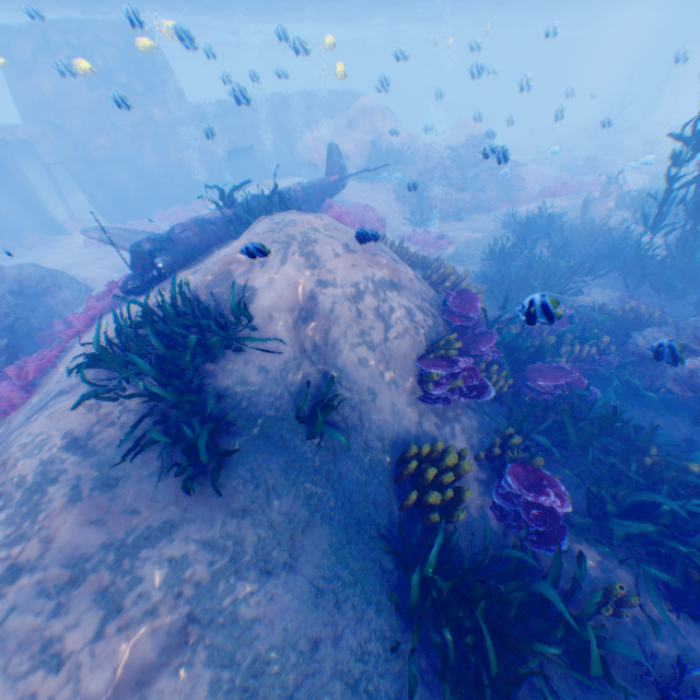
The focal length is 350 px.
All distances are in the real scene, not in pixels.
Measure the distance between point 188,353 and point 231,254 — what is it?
2713 millimetres

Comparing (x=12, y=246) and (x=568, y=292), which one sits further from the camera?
(x=12, y=246)

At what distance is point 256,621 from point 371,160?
2569cm

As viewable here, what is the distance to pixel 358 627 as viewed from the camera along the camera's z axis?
4.25 metres

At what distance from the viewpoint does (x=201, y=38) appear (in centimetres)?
3969

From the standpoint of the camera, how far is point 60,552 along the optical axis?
13.1ft

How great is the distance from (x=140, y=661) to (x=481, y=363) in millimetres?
6722

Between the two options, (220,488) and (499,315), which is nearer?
(220,488)

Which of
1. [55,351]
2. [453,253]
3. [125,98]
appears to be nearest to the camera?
[55,351]

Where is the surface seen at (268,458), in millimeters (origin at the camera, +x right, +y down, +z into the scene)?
(-1262, 1686, 5422)

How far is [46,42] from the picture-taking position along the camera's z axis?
21.7 m

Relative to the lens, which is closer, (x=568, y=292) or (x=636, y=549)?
(x=636, y=549)

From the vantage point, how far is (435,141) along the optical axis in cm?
2400

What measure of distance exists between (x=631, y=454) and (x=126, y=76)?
3350cm

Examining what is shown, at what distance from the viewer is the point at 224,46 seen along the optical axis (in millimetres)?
45469

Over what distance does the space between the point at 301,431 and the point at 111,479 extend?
263 cm

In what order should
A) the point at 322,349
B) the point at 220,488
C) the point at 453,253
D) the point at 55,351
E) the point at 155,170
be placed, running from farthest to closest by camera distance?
the point at 155,170, the point at 453,253, the point at 55,351, the point at 322,349, the point at 220,488

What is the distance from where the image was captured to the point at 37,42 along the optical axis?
70.8 feet

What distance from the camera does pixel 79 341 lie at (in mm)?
8836

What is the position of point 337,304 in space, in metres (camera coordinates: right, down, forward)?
(-0.22, -0.81, 6.21)

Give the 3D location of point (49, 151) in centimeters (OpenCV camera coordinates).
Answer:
(-1858, -1228, 2166)

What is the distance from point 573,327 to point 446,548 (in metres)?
6.31

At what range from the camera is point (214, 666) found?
3805 millimetres
